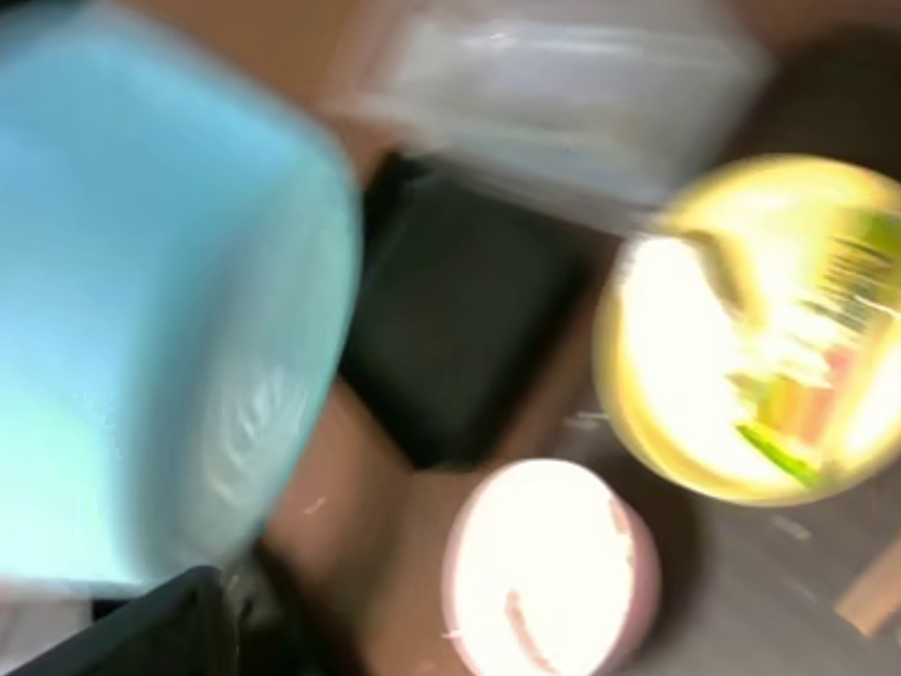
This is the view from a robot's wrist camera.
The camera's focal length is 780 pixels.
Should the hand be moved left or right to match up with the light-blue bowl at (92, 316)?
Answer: The light-blue bowl is positioned to the gripper's left.
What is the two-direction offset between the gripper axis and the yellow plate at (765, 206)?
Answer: The sideways and vertical offset from the gripper's axis to the yellow plate at (765, 206) is 4.5 inches right and 1.4 inches down.
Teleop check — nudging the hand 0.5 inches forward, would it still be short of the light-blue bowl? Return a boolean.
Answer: True
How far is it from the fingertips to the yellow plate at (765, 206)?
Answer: The separation between the fingertips and the yellow plate measures 14.9 inches.
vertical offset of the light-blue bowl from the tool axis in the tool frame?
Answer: The TCP, moving up or down in the tool frame to center on the light-blue bowl, needs to go 1.2 inches up.
